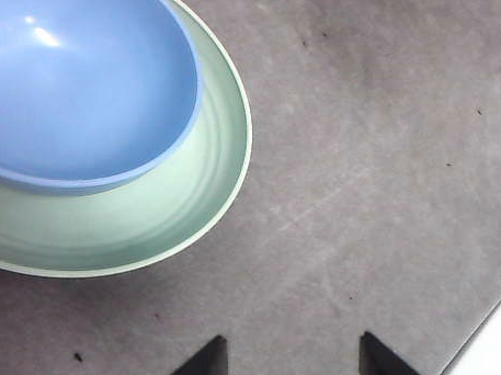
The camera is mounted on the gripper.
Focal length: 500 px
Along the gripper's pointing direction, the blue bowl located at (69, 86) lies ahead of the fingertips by 196 mm.
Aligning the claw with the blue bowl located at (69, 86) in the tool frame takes 132 mm left and 48 mm up.
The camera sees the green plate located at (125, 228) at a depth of 277 mm.
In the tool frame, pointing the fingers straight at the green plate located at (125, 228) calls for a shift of 95 mm left and 25 mm down.
